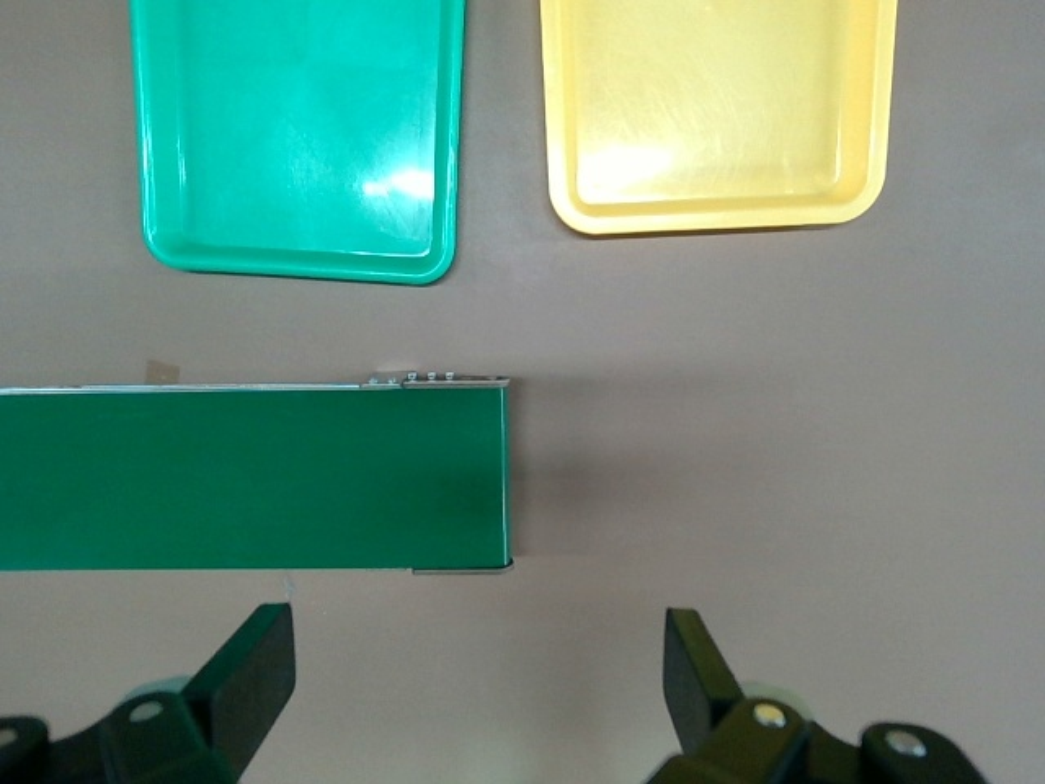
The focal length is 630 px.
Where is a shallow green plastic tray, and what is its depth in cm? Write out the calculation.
Location: (299, 118)
Edges: (139, 142), (458, 142)
Apparent size = 458 - 139 = 319 px
True size ≈ 25.3 cm
Distance = focal length * true size / apparent size = 630 * 25.3 / 319 = 50.0 cm
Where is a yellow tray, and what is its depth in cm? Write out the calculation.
Location: (698, 115)
Edges: (546, 116), (887, 116)
Apparent size = 887 - 546 = 341 px
True size ≈ 26.6 cm
Distance = focal length * true size / apparent size = 630 * 26.6 / 341 = 49.1 cm
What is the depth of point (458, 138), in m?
0.503
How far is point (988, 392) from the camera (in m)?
0.556
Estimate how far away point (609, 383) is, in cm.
55.6
